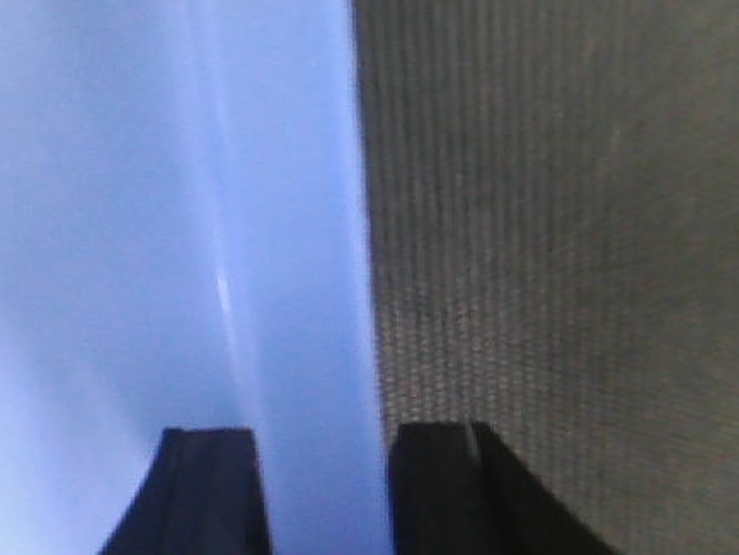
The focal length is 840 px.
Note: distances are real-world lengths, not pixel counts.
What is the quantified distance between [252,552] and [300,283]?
29mm

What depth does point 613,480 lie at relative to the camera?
162 millimetres

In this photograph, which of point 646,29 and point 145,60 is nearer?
point 145,60

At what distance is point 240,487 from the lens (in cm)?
9.2

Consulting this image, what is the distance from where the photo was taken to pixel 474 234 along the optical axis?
0.149m

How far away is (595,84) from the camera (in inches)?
5.50

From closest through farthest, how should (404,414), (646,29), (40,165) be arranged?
(40,165)
(646,29)
(404,414)

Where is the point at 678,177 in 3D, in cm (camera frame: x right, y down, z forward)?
(5.1, -1.7, 14.4)

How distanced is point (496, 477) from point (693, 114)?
77 millimetres

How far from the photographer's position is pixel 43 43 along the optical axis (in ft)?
0.338

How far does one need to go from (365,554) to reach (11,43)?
7.5 cm

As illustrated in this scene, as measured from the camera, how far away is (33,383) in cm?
12.1

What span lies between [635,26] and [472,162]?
0.108 feet

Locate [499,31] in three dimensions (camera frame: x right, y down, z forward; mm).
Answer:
(21, -40, 138)

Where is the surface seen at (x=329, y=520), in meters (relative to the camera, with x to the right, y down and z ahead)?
(-0.005, 0.028, 0.098)

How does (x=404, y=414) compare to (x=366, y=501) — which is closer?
(x=366, y=501)

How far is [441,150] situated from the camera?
0.145 m

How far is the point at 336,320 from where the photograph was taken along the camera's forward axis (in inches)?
3.76

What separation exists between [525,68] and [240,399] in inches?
2.78

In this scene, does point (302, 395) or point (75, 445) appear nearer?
point (302, 395)

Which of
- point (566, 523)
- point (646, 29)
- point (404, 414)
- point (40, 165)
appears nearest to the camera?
point (566, 523)

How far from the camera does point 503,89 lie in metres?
0.141

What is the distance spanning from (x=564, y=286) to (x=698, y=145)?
3.2 centimetres
